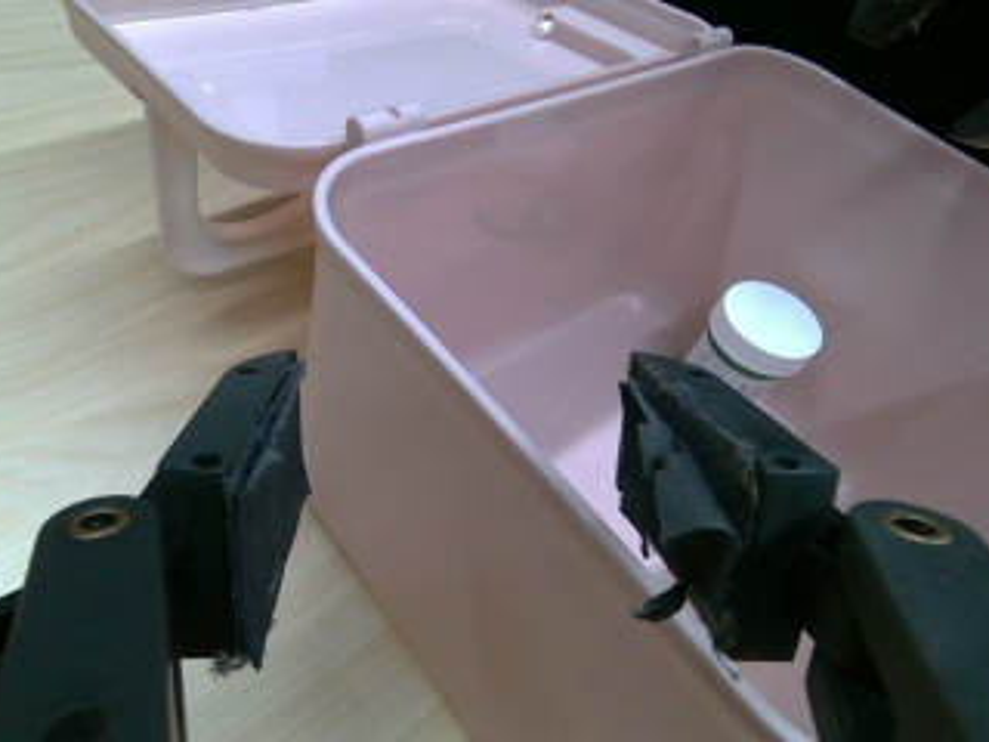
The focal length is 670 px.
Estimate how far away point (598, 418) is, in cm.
29.1
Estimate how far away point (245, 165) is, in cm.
19.3
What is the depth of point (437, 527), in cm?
16.7
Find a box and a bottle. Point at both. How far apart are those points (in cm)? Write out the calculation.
Box: at (542, 233), depth ≈ 25.6 cm
Bottle: at (761, 341), depth ≈ 25.7 cm
Difference across the image ≈ 9.4 cm
Depth difference = 25.7 - 25.6 = 0.1 cm
Total distance = sqrt(difference across the image^2 + depth difference^2) = sqrt(9.4^2 + 0.1^2) = 9.4 cm
